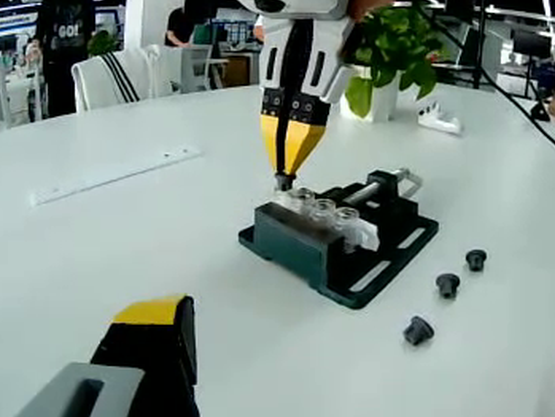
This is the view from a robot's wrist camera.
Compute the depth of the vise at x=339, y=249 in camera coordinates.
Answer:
0.242 m.
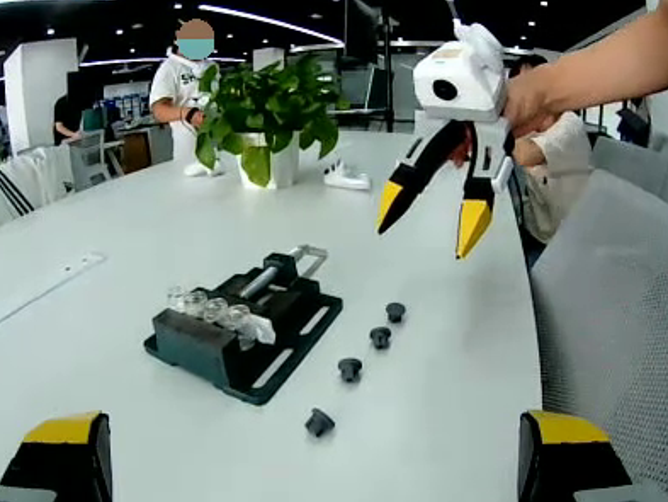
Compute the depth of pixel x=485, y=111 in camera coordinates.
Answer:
0.278 m.
